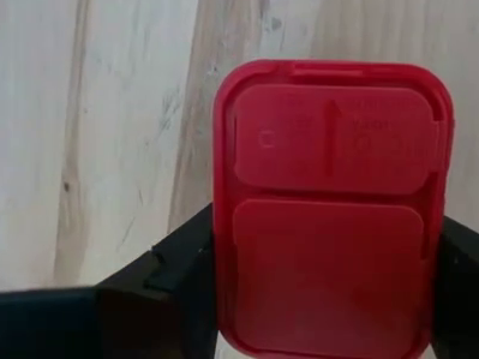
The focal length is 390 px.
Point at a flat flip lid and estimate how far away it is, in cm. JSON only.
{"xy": [330, 203], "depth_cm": 7.6}
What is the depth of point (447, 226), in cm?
8.6
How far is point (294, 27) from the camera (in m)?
0.148
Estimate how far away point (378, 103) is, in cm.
7.3
